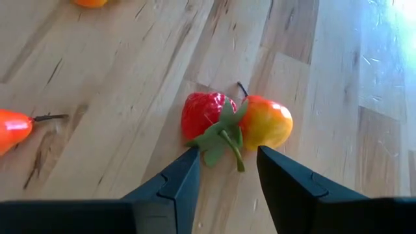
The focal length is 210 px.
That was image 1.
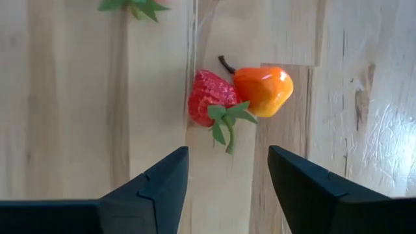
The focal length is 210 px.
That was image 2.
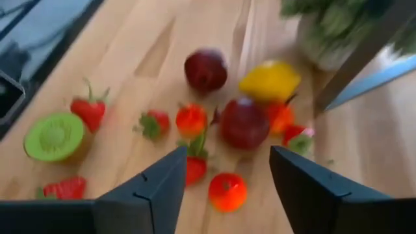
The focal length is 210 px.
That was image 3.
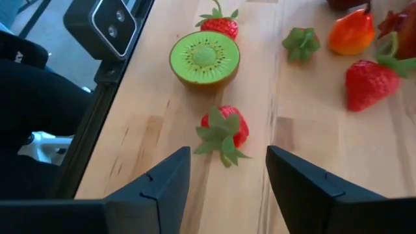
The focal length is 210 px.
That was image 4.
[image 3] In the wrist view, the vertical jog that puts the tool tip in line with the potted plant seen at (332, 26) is 7cm up.
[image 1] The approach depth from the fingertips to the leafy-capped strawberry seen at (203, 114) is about 1cm.
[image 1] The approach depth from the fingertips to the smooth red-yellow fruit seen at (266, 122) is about 1cm.
